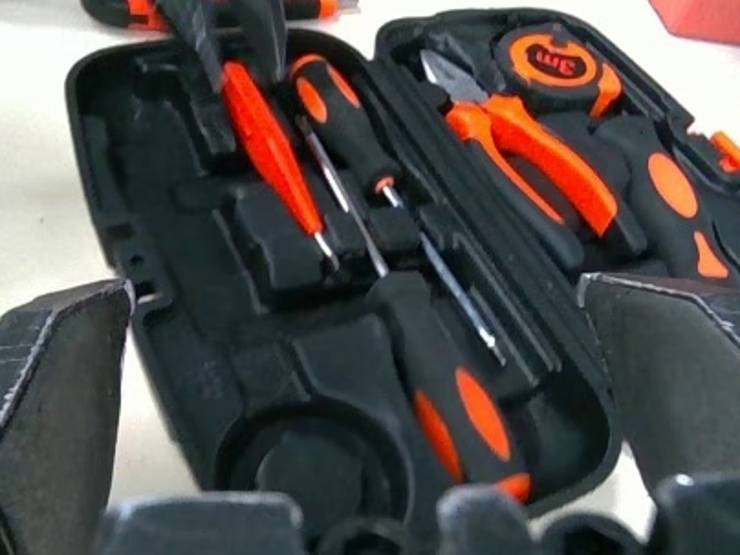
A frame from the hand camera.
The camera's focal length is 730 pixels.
Operator: If I'm looking through this camera, how far away is the small orange screwdriver at (268, 147) in centimeters? Tell me briefly.
Robot: 29.3 centimeters or so.
Operator: How much farther off is pixel (336, 10) than pixel (39, 524) in centimeters? Tell me briefly.
Robot: It's 34.9 centimeters deeper.
Operator: Looking at this photo, what's the depth of pixel (618, 228) in centimeters? Tell me briefly.
Robot: Pixel (618, 228) sits about 30.8 centimeters away.
Operator: what depth is pixel (270, 35) at
Use centimeters. Tell me briefly.
Robot: Its depth is about 31.0 centimeters.
Operator: Range to pixel (206, 129) in centimeters? Tell me briefly.
Robot: That's 29.7 centimeters.
Operator: Could you figure out which of pixel (500, 248) and pixel (517, 57) is farther away? Tell me briefly.
Robot: That would be pixel (517, 57).
Operator: What's the 3D distance the small orange screwdriver at (268, 147) to pixel (336, 10) in centimeters? Tell me briefly.
Robot: Around 15.5 centimeters.
